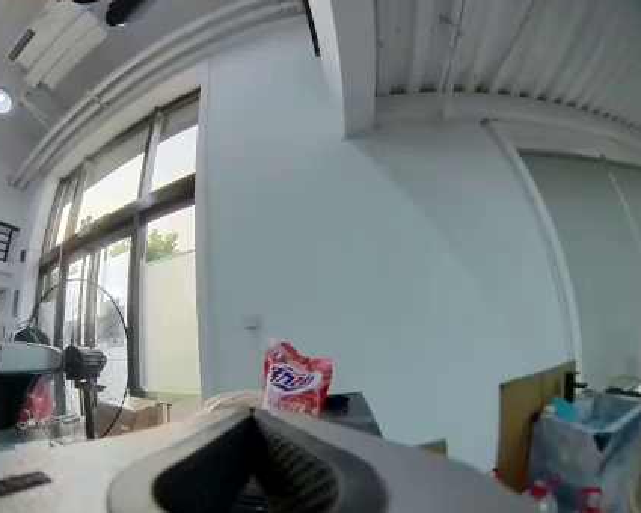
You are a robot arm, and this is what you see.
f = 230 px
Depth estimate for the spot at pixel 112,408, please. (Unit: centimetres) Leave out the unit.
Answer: 94.4
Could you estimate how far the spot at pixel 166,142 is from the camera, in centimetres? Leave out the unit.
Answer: 232.6
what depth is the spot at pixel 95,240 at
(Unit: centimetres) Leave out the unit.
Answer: 193.2
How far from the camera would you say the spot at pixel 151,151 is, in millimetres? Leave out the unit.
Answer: 2257
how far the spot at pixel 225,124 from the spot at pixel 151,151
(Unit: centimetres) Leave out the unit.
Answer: 131.0
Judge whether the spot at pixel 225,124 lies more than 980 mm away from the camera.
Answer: Yes.
